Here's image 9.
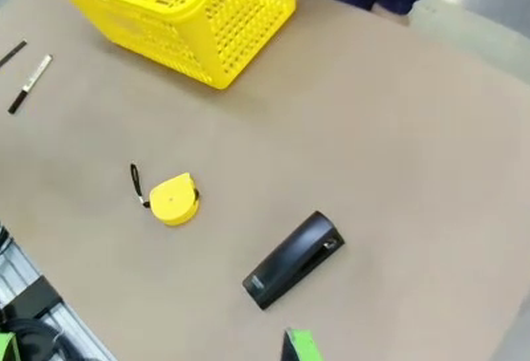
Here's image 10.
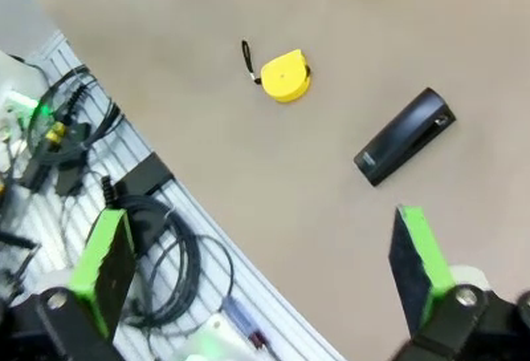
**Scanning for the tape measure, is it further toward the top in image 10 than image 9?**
yes

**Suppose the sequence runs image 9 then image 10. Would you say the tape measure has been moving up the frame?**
yes

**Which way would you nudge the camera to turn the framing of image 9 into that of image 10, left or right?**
left

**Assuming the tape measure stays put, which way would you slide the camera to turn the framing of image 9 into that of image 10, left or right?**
left

